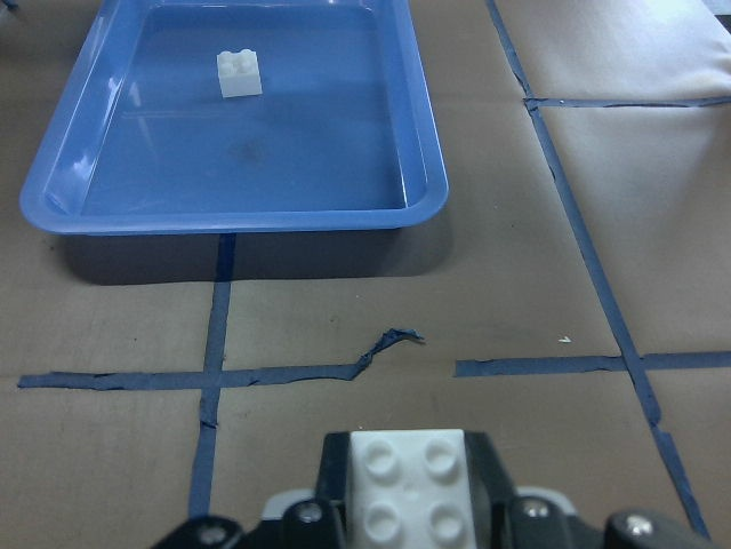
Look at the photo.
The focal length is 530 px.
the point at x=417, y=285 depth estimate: 33.2 cm
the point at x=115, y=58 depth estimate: 44.2 cm
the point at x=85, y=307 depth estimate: 31.1 cm
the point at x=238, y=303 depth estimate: 31.8 cm
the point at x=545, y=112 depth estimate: 44.4 cm
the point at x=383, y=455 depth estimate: 14.4 cm
